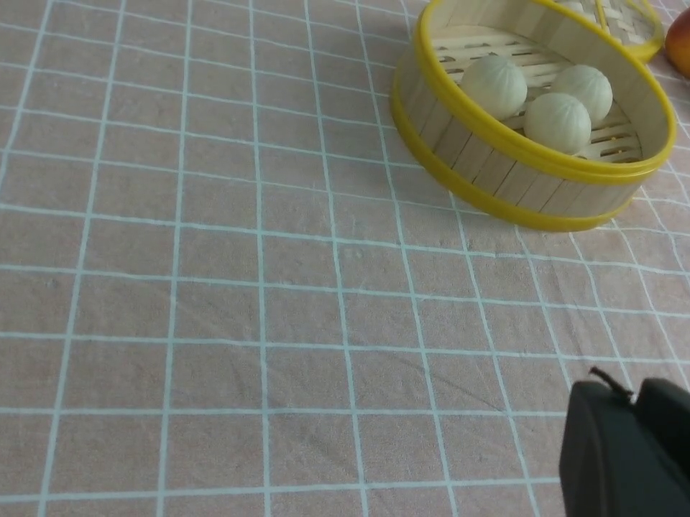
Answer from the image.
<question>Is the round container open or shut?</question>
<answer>It is open, with its contents visible.</answer>
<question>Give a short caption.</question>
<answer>Buns in a bamboo steamer</answer>
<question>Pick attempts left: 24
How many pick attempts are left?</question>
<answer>24 attempts</answer>
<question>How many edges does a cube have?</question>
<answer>Twelve edges</answer>
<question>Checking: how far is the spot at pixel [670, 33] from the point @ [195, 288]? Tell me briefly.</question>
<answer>About 60.4 cm.</answer>
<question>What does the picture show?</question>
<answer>A yellow-rimmed bamboo steamer holding three pale buns sits on a grid-patterned surface, with part of a dark gripper at the lower right.</answer>
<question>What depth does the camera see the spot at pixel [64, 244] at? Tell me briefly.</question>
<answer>36.9 cm from the camera.</answer>
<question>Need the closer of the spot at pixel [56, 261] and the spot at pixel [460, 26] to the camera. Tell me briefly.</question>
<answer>That would be the spot at pixel [56, 261].</answer>
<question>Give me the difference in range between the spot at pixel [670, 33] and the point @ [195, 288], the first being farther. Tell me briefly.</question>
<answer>It's 32.1 cm farther away.</answer>
